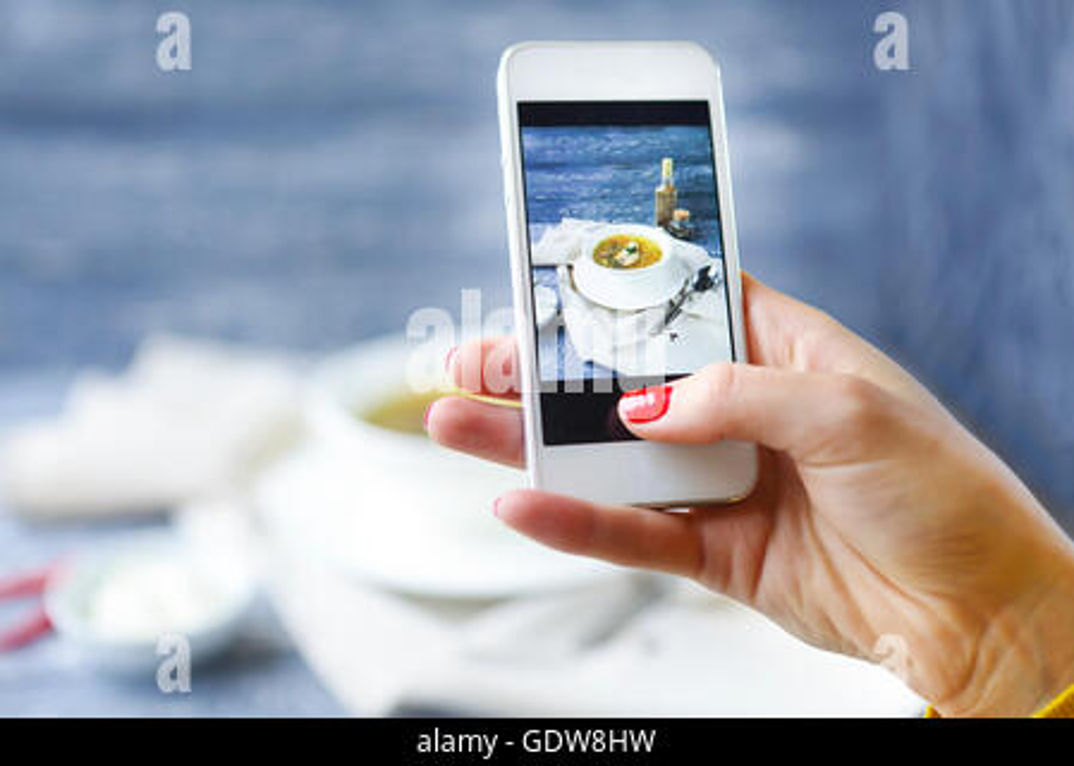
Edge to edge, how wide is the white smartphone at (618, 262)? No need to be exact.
About 60 millimetres.
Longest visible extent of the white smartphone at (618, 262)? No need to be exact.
Roughly 122 millimetres at its longest.
